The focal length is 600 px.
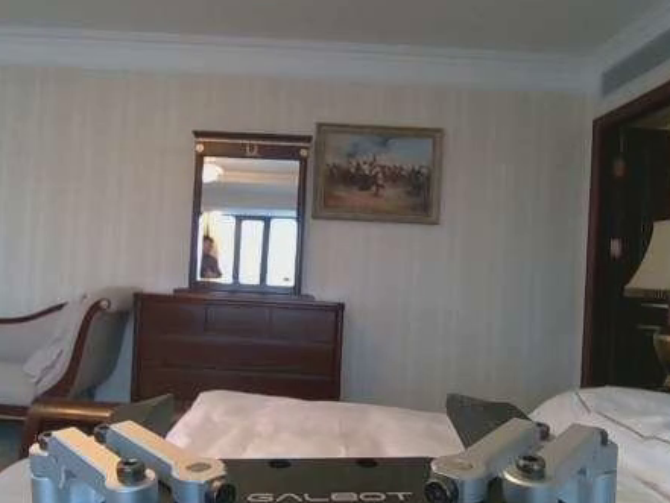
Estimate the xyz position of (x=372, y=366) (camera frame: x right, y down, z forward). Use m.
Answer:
(0.220, 0.694, 3.632)

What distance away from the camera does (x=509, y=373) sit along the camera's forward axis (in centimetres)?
371.2

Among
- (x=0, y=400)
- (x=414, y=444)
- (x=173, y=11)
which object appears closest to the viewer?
(x=414, y=444)

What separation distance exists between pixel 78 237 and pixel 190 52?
130.9cm

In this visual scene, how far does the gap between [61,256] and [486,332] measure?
2599mm

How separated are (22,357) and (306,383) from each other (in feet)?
5.484

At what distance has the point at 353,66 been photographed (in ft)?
12.131

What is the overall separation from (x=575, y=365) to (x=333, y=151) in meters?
1.950

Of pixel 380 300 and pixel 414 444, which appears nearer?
pixel 414 444

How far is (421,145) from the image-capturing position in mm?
3719

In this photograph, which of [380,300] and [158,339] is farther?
[380,300]

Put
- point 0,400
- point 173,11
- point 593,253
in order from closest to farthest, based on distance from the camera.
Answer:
point 0,400 < point 173,11 < point 593,253

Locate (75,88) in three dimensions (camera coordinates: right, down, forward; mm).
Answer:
(-1570, -985, 3519)

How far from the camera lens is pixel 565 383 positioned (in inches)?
147.00

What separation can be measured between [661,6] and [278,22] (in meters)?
1.923

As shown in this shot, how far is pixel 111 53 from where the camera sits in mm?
3551

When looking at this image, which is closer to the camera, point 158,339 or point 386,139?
point 158,339

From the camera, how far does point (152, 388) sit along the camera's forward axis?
3051 millimetres

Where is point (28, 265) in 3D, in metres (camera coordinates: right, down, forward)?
(-1.838, 0.080, 3.436)

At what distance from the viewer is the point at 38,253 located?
11.310 feet

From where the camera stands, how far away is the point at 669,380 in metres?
2.522

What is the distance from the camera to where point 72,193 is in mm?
3487

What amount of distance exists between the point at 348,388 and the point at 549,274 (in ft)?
4.582
